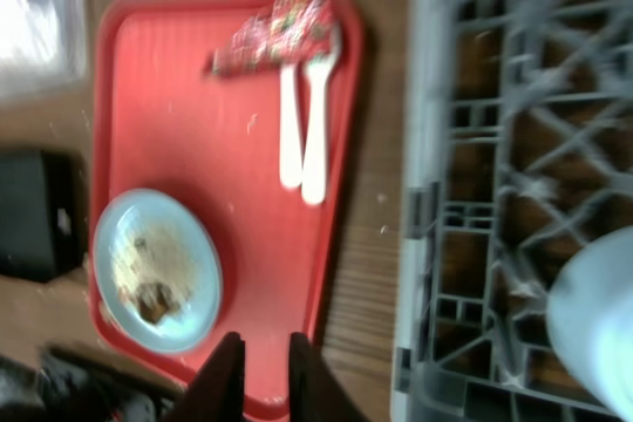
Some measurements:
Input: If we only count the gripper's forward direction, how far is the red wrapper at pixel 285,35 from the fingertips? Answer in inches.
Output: About 10.9 in
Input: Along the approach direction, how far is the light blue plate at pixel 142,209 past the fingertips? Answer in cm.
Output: About 31.5 cm
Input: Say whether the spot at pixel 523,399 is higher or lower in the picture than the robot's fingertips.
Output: Lower
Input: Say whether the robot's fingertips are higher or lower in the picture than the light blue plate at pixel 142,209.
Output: Lower
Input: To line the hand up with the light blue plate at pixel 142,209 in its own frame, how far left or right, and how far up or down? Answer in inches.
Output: 5.5 in left; 4.1 in down
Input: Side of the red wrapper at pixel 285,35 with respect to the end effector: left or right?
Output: Right
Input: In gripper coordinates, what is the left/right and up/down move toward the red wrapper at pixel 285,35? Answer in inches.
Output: 0.6 in right; 2.8 in up
